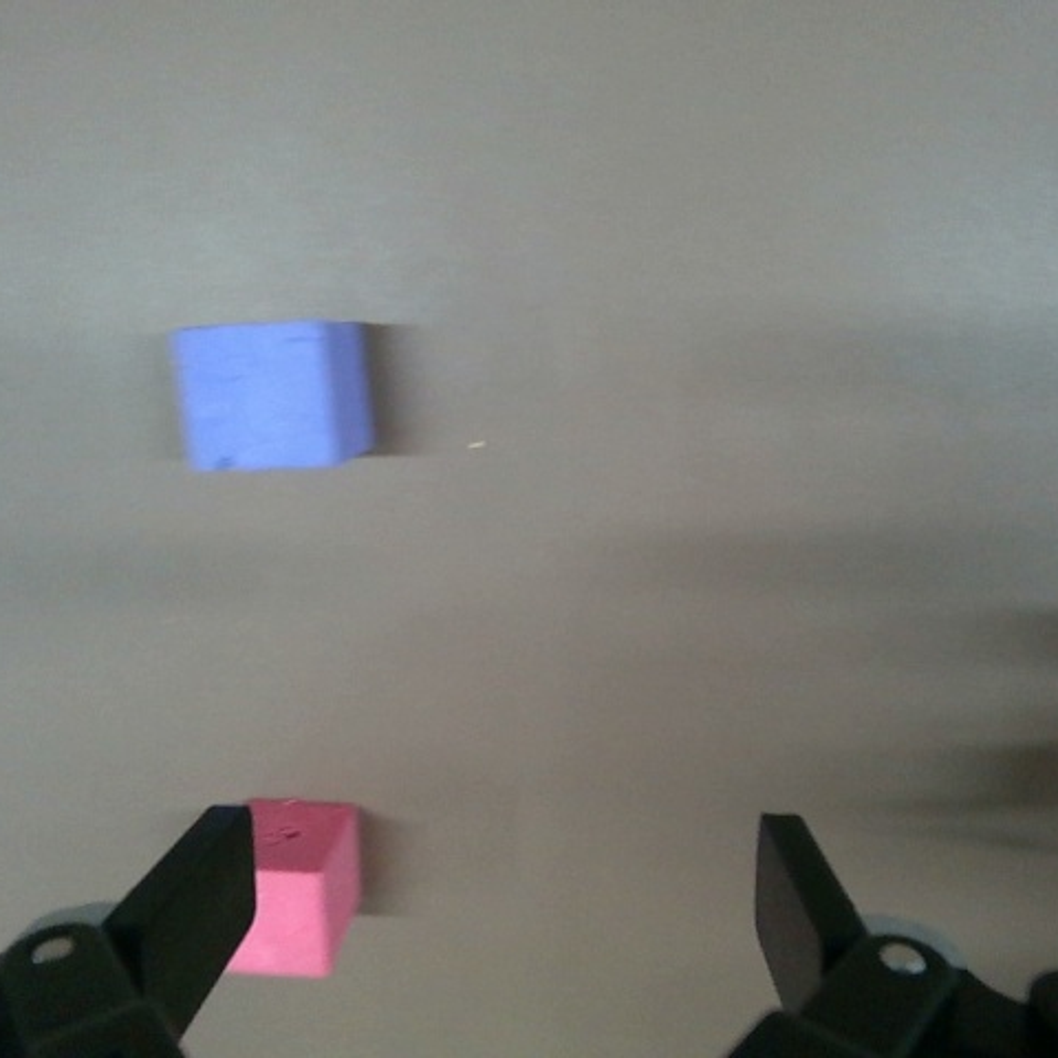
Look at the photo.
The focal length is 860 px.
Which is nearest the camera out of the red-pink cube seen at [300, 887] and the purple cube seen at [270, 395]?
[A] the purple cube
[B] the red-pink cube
[A] the purple cube
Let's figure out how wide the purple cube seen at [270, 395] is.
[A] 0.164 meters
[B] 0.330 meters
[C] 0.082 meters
[C] 0.082 meters
